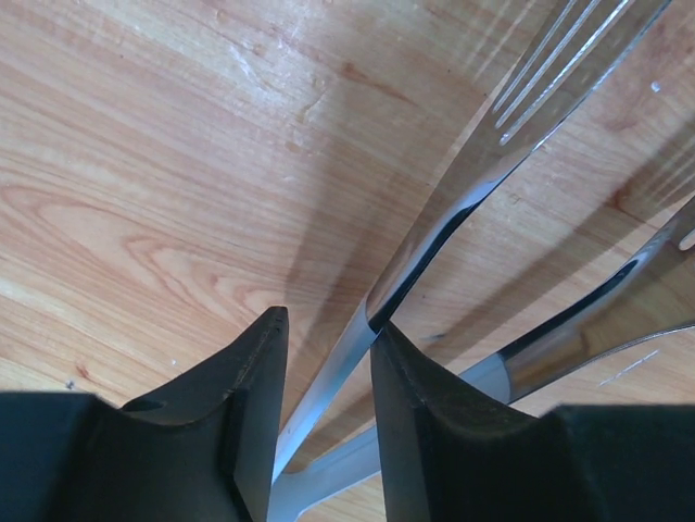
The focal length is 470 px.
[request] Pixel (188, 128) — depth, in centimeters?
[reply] 12.7 centimeters
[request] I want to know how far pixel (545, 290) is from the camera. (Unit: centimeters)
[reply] 14.3 centimeters
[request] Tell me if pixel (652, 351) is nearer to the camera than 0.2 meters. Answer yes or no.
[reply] yes
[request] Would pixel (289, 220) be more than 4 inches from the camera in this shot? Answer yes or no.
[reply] yes
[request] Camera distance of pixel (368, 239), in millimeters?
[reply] 140 millimeters
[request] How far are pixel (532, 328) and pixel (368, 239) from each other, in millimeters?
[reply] 61 millimeters
